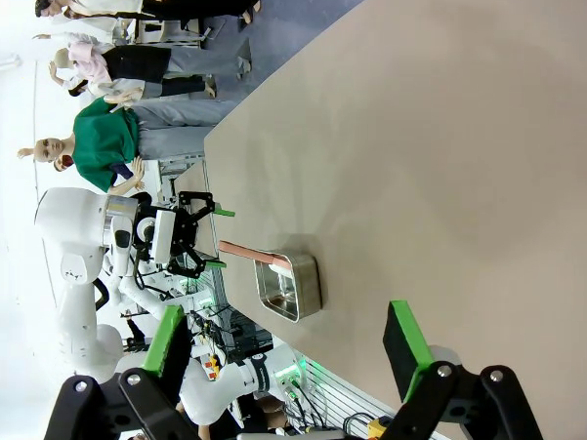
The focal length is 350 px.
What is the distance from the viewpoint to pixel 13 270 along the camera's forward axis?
132.29 inches

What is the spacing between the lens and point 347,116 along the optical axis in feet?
1.628

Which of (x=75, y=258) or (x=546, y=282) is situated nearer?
(x=546, y=282)

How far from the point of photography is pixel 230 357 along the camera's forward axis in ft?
6.637

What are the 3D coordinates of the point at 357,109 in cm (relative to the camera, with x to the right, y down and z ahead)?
(9.0, -15.3, 47.2)

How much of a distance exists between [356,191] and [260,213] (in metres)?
0.364

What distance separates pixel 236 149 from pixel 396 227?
574mm

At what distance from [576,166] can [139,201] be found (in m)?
0.587

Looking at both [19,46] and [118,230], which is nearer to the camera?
[118,230]

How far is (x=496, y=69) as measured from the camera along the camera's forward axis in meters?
0.280

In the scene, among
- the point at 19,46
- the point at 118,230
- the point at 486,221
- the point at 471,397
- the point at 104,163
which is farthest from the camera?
the point at 19,46

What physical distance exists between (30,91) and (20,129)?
0.559 meters

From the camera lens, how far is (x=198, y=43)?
10.681ft

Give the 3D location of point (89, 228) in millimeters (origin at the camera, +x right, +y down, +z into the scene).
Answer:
(-319, 13, 492)

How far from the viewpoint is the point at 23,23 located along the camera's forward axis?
2.955m

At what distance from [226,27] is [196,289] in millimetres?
2545

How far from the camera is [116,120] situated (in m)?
1.636

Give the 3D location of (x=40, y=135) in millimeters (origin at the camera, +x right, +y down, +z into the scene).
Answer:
(-3222, -1093, 3629)

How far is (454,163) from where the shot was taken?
34.8 centimetres

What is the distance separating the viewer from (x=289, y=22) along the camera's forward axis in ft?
7.208

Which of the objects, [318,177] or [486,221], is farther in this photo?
[318,177]

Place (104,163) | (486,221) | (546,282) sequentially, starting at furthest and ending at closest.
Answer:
(104,163) → (486,221) → (546,282)

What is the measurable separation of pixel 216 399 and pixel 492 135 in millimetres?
978
